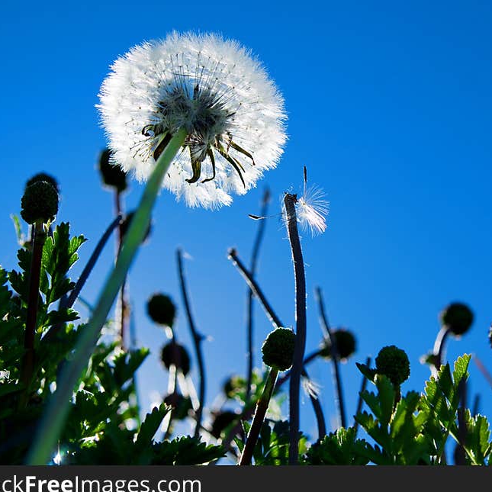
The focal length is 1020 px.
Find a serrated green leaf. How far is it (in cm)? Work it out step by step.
Location: (150, 426)
Opposite edges: (136, 449), (163, 403)
Span in pixels = sqrt((163 - 136)**2 + (449 - 403)**2) = 53 px
True span ~ 1.4 cm
Depth = focal length * true span / span in pixels = 1020 * 1.4 / 53 = 26.9 cm
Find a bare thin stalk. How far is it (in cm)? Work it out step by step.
Location: (100, 313)
Opposite edges: (33, 464), (180, 130)
Span in pixels = sqrt((180 - 33)**2 + (464 - 130)**2) = 365 px
True span ~ 8.5 cm
Depth = focal length * true span / span in pixels = 1020 * 8.5 / 365 = 23.8 cm
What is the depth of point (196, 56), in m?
0.389
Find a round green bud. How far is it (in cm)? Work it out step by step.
Location: (279, 348)
Opposite edges: (275, 368), (283, 327)
Span in pixels = sqrt((283 - 275)**2 + (368 - 327)**2) = 42 px
True span ~ 1.2 cm
Depth = focal length * true span / span in pixels = 1020 * 1.2 / 42 = 29.1 cm
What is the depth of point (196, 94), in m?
0.385
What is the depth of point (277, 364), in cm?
28.7
